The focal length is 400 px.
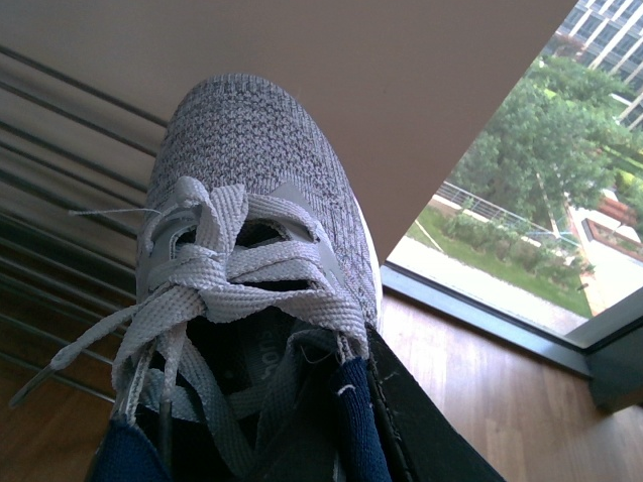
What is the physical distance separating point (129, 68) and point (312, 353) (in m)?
0.492

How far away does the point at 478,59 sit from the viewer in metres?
0.379

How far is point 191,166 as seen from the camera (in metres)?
0.155

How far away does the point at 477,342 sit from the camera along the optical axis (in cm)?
95.6

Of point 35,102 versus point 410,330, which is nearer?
point 35,102

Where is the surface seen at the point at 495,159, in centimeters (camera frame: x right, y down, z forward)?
(36.6, -17.1, 84.5)

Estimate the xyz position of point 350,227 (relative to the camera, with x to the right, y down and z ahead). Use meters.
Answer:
(0.011, -0.005, 0.148)

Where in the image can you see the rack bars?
(60, 111)

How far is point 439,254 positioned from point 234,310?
101.2 cm

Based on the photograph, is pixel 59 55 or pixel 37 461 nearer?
pixel 59 55

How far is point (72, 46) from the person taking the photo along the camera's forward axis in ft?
1.524

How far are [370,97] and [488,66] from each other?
0.116 meters

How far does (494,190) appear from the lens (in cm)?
89.7

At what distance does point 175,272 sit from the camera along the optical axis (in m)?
0.083

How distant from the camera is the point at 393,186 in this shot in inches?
19.35

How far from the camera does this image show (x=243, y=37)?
0.415 metres

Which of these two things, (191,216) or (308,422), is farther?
(191,216)

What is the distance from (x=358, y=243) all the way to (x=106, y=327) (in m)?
0.086
